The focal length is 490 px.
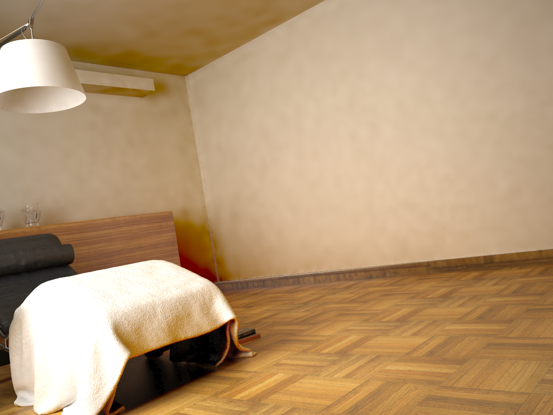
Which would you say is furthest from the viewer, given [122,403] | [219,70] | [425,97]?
[219,70]

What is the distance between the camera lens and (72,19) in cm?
381

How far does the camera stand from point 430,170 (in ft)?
12.4

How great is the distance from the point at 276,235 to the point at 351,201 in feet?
3.13

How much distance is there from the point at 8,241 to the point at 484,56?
3.42 m

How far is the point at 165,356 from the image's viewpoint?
271 cm

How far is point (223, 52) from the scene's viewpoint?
5.08 m

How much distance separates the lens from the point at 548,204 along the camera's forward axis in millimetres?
3278

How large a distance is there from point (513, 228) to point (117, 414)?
2.78 m

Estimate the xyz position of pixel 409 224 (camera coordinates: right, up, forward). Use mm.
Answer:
(1061, -135, 3956)

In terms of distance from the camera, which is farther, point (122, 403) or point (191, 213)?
point (191, 213)

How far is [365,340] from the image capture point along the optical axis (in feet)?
7.37

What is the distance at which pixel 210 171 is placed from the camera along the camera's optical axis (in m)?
5.49

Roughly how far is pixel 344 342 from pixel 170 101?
153 inches

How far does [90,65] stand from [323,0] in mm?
2355

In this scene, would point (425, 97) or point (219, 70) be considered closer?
point (425, 97)

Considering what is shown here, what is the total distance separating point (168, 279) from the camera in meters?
2.26

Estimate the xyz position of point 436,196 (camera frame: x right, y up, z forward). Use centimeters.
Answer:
(122, 8, 378)

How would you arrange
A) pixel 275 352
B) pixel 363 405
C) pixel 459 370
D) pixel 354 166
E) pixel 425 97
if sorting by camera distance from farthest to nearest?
1. pixel 354 166
2. pixel 425 97
3. pixel 275 352
4. pixel 459 370
5. pixel 363 405

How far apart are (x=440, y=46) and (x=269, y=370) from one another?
2.75m

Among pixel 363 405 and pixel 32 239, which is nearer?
pixel 363 405

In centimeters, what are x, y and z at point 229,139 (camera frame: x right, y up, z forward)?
(-50, 72, 524)

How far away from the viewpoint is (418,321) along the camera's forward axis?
2419 millimetres
